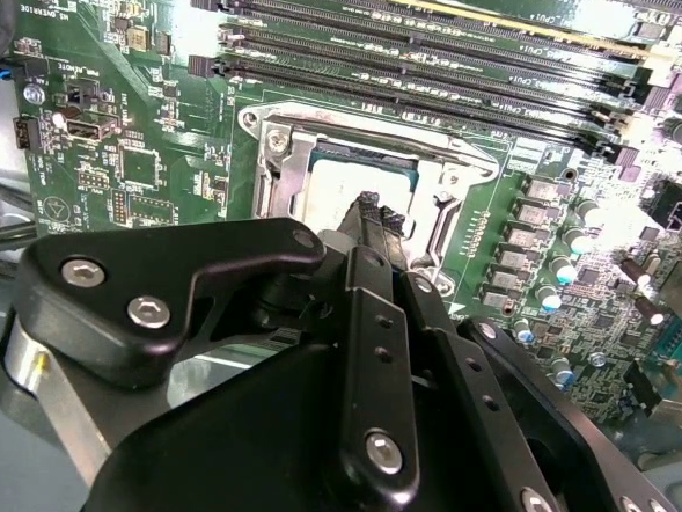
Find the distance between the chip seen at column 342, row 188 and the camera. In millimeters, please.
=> 181 mm.
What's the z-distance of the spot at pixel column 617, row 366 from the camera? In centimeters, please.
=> About 22.0 cm from the camera.
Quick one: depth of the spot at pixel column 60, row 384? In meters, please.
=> Approximately 0.068 m.
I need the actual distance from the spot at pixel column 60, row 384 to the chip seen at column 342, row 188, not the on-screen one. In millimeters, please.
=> Looks like 130 mm.
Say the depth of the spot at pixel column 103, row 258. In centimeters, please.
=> The depth is 7.6 cm.
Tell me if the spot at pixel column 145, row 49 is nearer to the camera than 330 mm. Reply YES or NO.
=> YES.
